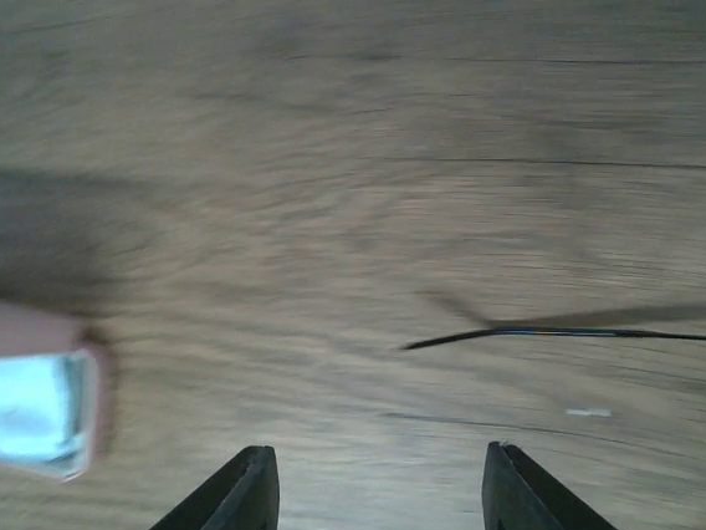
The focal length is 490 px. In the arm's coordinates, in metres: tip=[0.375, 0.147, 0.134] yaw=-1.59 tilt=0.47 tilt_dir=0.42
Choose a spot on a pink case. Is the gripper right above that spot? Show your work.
Pink case: at (10, 330)
Spot straight below the gripper: (436, 373)
Gap right in the image ≈ -0.216 m
Gap up in the image ≈ 0.014 m
Image right, in the arm's axes = (cos(yaw), sin(yaw)) = (cos(-1.59), sin(-1.59)) = (-0.019, -1.000)
Image up, in the arm's axes = (-sin(yaw), cos(yaw)) = (1.000, -0.019)
Move = gap right × image right + gap up × image up = -0.216 × (-0.019, -1.000) + 0.014 × (1.000, -0.019) = (0.018, 0.216) m
Goal = tip + move = (0.375, 0.147) + (0.018, 0.216) = (0.393, 0.363) m
Distance to move = √(0.018² + 0.216²) = 0.217 m
Lined up (within 0.02 m)? 0.217 ≥ 0.02, so no
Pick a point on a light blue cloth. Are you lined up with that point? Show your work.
Light blue cloth: at (24, 397)
Spot straight below the gripper: (436, 373)
Gap right in the image ≈ -0.207 m
Gap up in the image ≈ -0.020 m
Image right, in the arm's axes = (cos(yaw), sin(yaw)) = (cos(-1.59), sin(-1.59)) = (-0.019, -1.000)
Image up, in the arm's axes = (-sin(yaw), cos(yaw)) = (1.000, -0.019)
Move = gap right × image right + gap up × image up = -0.207 × (-0.019, -1.000) + (-0.020) × (1.000, -0.019) = (-0.016, 0.207) m
Goal = tip + move = (0.375, 0.147) + (-0.016, 0.207) = (0.359, 0.354) m
Distance to move = √((-0.016)² + 0.207²) = 0.208 m
Lined up (within 0.02 m)? 0.208 ≥ 0.02, so no
